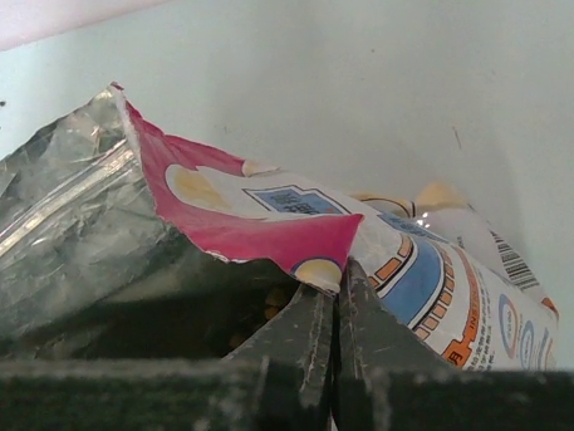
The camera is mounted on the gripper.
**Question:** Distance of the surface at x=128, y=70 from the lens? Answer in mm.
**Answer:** 676 mm

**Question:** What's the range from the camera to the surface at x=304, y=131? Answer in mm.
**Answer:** 551 mm

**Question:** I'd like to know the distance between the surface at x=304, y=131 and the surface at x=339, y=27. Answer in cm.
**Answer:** 14 cm

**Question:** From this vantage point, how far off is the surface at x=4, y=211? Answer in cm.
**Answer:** 21 cm

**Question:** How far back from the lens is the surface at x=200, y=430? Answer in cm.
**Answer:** 3 cm

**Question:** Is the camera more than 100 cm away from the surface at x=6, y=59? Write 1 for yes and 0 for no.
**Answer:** 0

